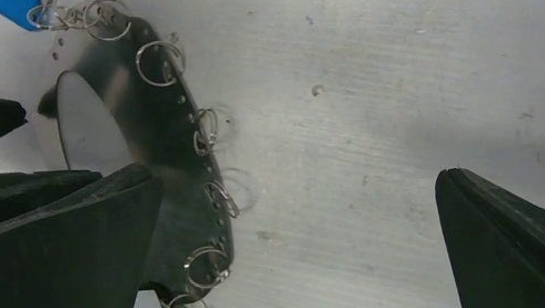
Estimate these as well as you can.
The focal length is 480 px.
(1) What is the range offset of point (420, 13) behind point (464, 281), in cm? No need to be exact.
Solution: 6
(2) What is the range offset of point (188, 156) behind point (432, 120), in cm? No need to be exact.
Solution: 6
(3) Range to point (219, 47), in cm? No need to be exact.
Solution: 23
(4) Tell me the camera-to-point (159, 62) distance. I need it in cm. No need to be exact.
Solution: 25
